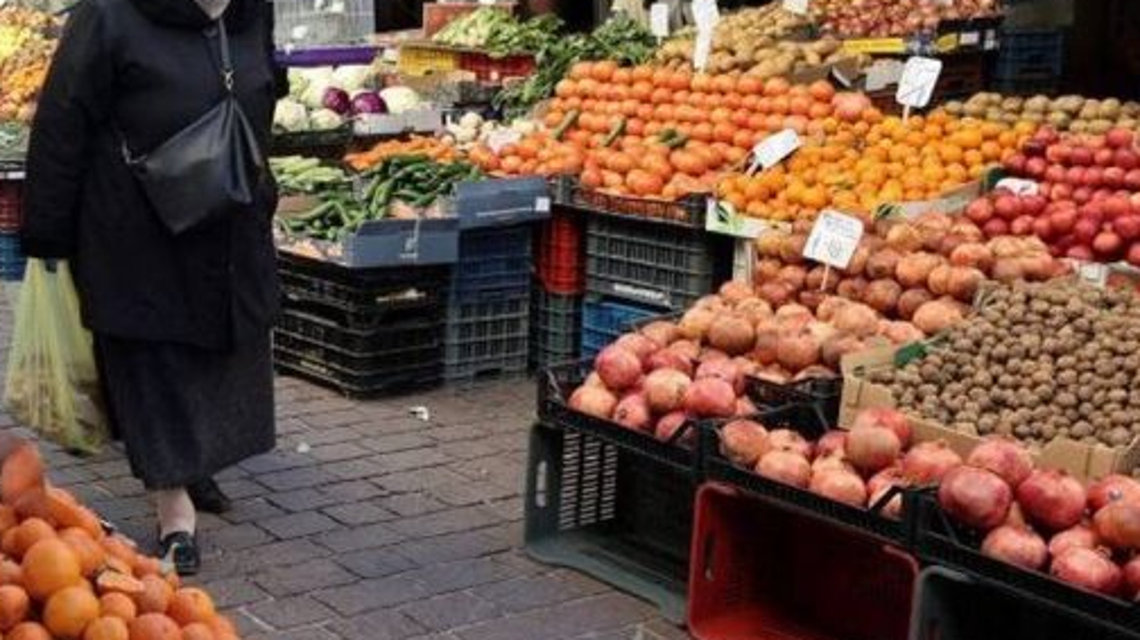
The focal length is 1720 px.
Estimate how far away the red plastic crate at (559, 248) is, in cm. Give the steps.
Edges: (560, 209), (559, 295)
Real size ≈ 37.1 cm
Size in pixels = sqrt((560 - 559)^2 + (295 - 209)^2) = 86 px
Depth = focal length * real size / size in pixels = 1720 * 37.1 / 86 = 742.0 cm
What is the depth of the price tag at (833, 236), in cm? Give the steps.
Edges: (844, 213), (824, 266)
Real size ≈ 19.6 cm
Size in pixels = sqrt((844 - 824)^2 + (266 - 213)^2) = 57 px
Depth = focal length * real size / size in pixels = 1720 * 19.6 / 57 = 591.4 cm
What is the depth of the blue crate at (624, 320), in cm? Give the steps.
Edges: (582, 358), (670, 310)
Real size ≈ 42.6 cm
Size in pixels = sqrt((670 - 582)^2 + (358 - 310)^2) = 100 px
Depth = focal length * real size / size in pixels = 1720 * 42.6 / 100 = 732.7 cm
